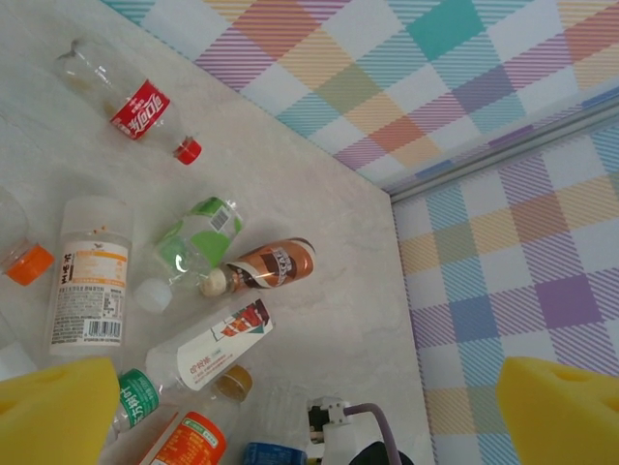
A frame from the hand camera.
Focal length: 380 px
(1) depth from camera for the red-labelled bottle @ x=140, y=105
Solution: The estimated depth of the red-labelled bottle @ x=140, y=105 from the camera is 0.386 m.
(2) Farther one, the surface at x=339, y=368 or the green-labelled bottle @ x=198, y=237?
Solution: Given the surface at x=339, y=368 and the green-labelled bottle @ x=198, y=237, the farther one from the lens is the surface at x=339, y=368.
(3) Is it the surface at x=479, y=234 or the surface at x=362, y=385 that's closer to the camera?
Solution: Looking at the surface at x=479, y=234 and the surface at x=362, y=385, what sits nearer the lens is the surface at x=362, y=385.
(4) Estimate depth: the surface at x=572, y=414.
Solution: The surface at x=572, y=414 has a depth from the camera of 0.069 m.
